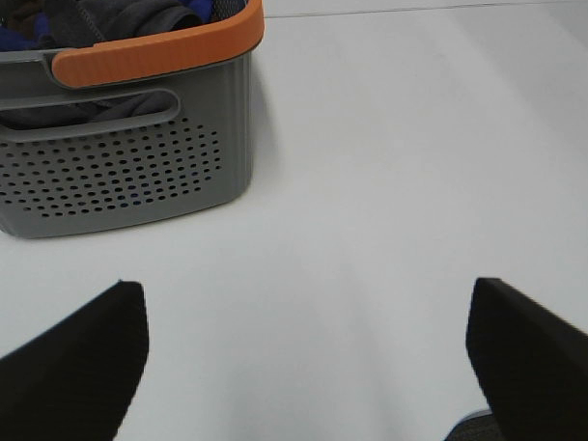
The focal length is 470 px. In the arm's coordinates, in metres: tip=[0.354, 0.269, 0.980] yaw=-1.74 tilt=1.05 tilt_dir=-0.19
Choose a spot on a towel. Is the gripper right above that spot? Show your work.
Towel: at (130, 18)
Spot straight below the gripper: below the picture
Gap right in the picture ≈ -0.159 m
Gap up in the picture ≈ 0.366 m
Picture right, in the arm's axes = (cos(yaw), sin(yaw)) = (cos(-1.74), sin(-1.74)) = (-0.168, -0.986)
Picture up, in the arm's axes = (-sin(yaw), cos(yaw)) = (0.986, -0.168)
Move = gap right · picture right + gap up · picture up = -0.159 · (-0.168, -0.986) + 0.366 · (0.986, -0.168) = (0.388, 0.095) m
Goal = tip + move = (0.354, 0.269) + (0.388, 0.095) = (0.742, 0.364) m
Distance to move = √(0.388² + 0.095²) = 0.399 m
Lined up (within 0.02 m)? 0.399 ≥ 0.02, so no
